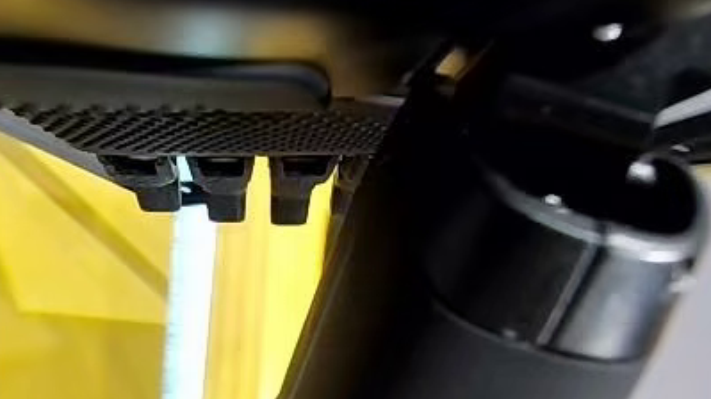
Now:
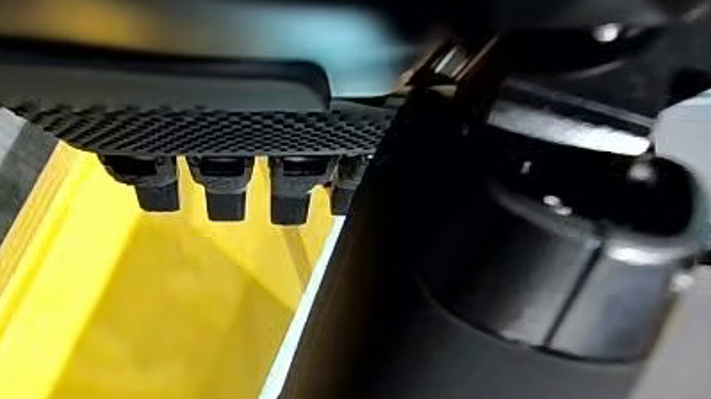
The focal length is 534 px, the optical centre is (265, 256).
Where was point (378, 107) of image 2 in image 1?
on the gripper
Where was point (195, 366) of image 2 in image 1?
out of view
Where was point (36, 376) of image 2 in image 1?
out of view
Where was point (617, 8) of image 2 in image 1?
on the gripper
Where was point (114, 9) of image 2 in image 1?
on the gripper
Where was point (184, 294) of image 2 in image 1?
[46, 372]
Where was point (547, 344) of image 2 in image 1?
on the gripper
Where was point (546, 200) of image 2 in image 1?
on the gripper
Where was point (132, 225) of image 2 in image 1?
out of view
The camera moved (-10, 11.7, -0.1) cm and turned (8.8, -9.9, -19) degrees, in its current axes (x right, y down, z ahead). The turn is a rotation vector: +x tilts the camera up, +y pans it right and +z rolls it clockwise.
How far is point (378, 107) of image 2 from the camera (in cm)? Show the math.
Same point in image 1: it moves with the camera, so can't triangulate
Estimated depth ≈ 7.5 cm
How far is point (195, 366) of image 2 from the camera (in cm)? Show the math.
Same point in image 1: out of view, so can't triangulate
Estimated depth ≈ 71.7 cm
